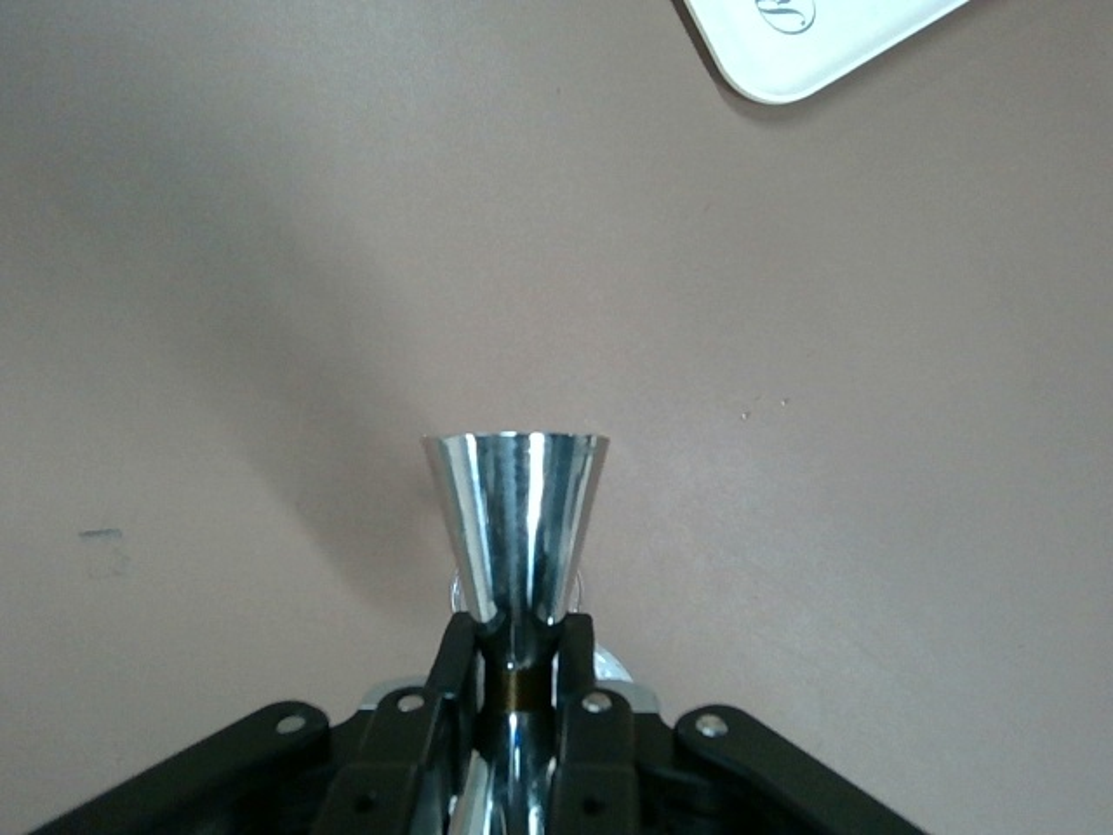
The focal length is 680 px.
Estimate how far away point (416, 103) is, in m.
0.324
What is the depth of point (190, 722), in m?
0.347
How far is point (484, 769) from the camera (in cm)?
13.3
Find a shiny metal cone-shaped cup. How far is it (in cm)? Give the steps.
Location: (515, 491)
Edges: (516, 432), (516, 668)
Size in the image = 668 - 432 = 236 px
Real size: about 4.8 cm
Distance = focal length * real size / size in the image = 680 * 4.8 / 236 = 13.8 cm
